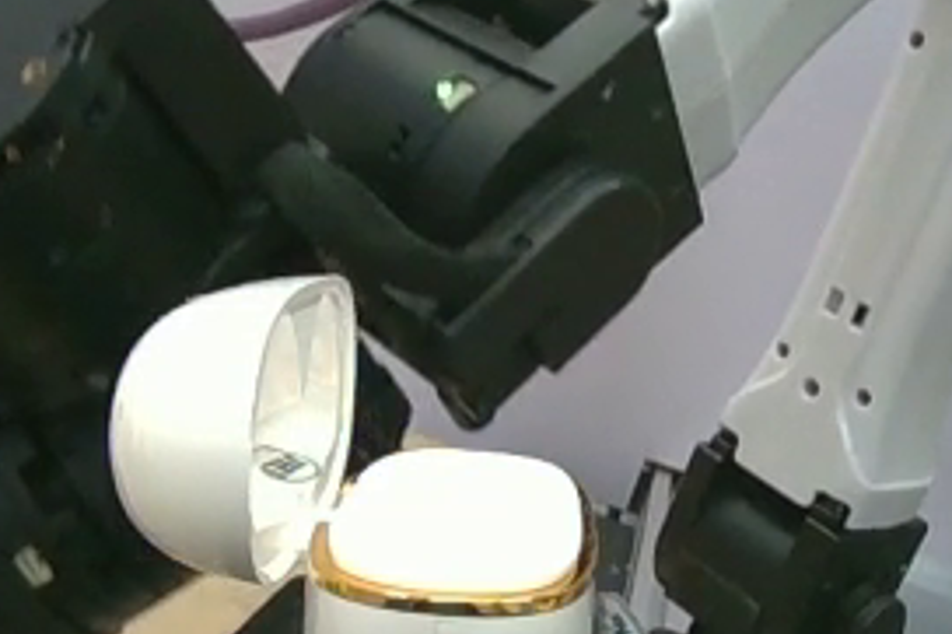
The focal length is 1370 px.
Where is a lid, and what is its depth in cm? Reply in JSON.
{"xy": [232, 408], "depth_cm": 11.6}
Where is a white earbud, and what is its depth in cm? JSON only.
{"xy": [449, 569], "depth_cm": 10.0}
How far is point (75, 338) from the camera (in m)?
0.21
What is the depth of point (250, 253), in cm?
23.4
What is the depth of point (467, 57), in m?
0.27
